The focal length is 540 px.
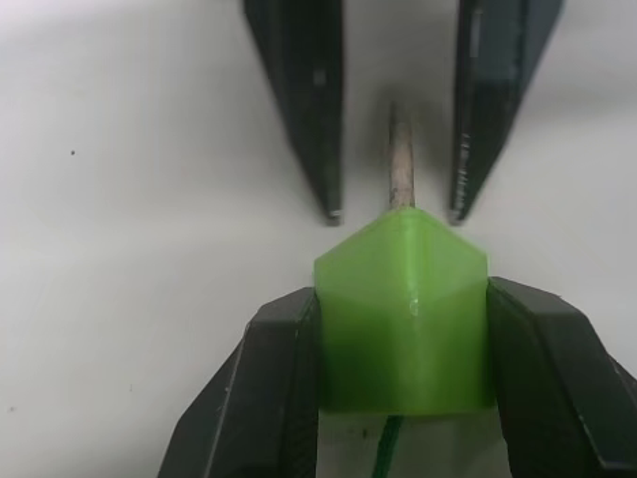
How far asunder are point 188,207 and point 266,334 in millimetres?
44

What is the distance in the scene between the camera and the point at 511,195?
4.11 inches

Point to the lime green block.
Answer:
(399, 315)

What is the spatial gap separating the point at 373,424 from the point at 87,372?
53 mm

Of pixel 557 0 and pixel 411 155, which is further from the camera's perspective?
pixel 411 155

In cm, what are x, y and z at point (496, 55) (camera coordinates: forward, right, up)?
(8.7, 3.0, 3.1)

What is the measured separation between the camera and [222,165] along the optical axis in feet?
0.374

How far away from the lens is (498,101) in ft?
0.294

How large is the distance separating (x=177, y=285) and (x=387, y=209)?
0.044 meters

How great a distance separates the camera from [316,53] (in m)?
0.093

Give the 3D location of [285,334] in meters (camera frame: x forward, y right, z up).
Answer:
(0.077, -0.005, -0.014)

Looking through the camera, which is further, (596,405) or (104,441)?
(104,441)

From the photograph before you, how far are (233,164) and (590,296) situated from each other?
0.247 ft

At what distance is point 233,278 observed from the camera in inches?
4.11

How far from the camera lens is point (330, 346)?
0.295ft

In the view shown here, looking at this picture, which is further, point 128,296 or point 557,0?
point 128,296

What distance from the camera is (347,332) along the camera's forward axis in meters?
0.087

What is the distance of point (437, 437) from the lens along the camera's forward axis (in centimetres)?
8.9
